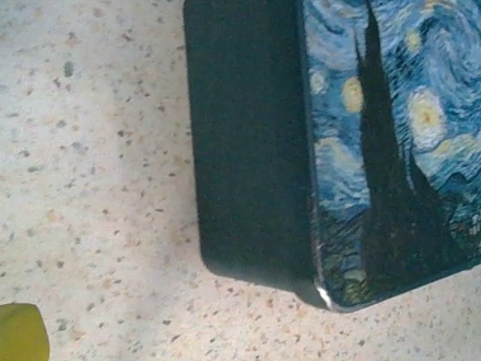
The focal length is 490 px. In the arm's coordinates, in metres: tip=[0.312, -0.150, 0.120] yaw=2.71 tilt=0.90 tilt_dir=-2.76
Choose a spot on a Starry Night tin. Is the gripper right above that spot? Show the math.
Starry Night tin: at (367, 66)
Where the gripper would land: (88, 276)
Gap right in the picture ≈ 0.061 m
Gap up in the picture ≈ 0.072 m
Picture right, in the arm's axes = (cos(yaw), sin(yaw)) = (cos(2.71), sin(2.71)) = (-0.908, 0.418)
Picture up, in the arm's axes = (-sin(yaw), cos(yaw)) = (-0.418, -0.908)
Move = gap right * picture right + gap up * picture up = 0.061 * (-0.908, 0.418) + 0.072 * (-0.418, -0.908) = (-0.085, -0.040) m
Goal = tip + move = (0.312, -0.150) + (-0.085, -0.040) = (0.227, -0.190) m
Distance to move = sqrt((-0.085)^2 + (-0.040)^2) = 0.094 m
Lined up (within 0.02 m)? 0.094 >= 0.02, so no
